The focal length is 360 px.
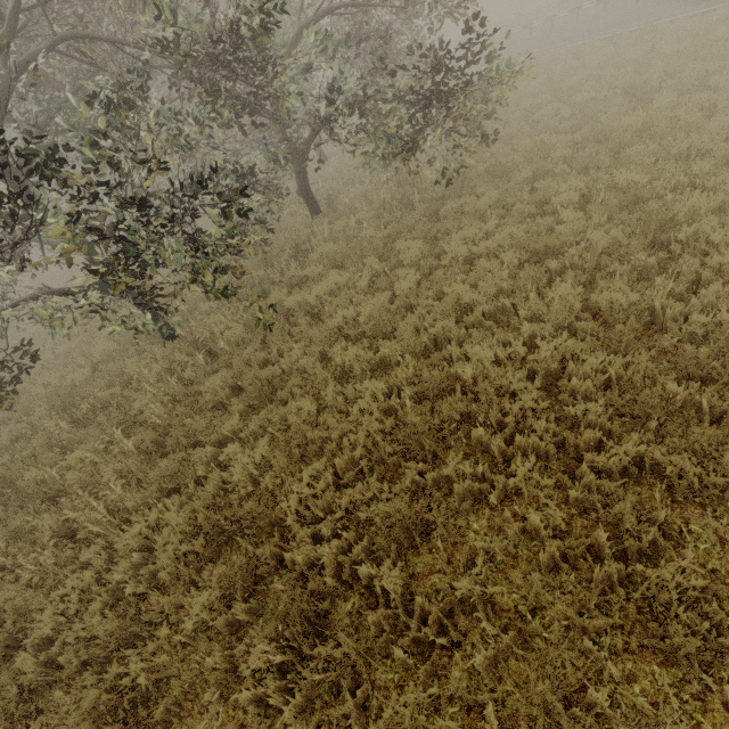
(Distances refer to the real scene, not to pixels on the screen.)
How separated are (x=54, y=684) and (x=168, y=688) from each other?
1.68 m

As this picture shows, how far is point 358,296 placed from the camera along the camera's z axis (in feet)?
25.1

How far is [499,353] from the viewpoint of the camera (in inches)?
198

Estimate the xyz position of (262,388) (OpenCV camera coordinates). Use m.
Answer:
(-1.77, 0.42, 6.31)

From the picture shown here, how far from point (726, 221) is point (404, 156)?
5.86 m

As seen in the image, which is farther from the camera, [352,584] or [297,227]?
[297,227]

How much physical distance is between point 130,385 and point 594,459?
9.06 meters

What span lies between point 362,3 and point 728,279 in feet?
31.6

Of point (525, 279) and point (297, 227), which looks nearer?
point (525, 279)

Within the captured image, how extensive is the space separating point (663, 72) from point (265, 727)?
1723 cm

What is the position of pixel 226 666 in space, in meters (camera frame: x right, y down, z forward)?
(-1.35, 2.96, 3.56)

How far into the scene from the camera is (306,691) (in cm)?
318

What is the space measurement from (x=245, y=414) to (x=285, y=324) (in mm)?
2452

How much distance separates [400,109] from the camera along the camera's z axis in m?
8.74

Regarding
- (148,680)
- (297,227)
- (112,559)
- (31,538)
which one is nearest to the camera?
(148,680)

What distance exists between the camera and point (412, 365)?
219 inches

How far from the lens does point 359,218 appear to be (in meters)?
11.1

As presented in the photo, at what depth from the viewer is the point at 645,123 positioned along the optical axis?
29.0 feet

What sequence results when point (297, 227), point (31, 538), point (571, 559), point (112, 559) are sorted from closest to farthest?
1. point (571, 559)
2. point (112, 559)
3. point (31, 538)
4. point (297, 227)

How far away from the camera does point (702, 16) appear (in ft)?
49.4

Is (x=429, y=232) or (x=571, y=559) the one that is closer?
(x=571, y=559)

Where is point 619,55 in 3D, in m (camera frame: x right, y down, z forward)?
(9.96, -12.10, 14.27)

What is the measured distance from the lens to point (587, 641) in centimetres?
280
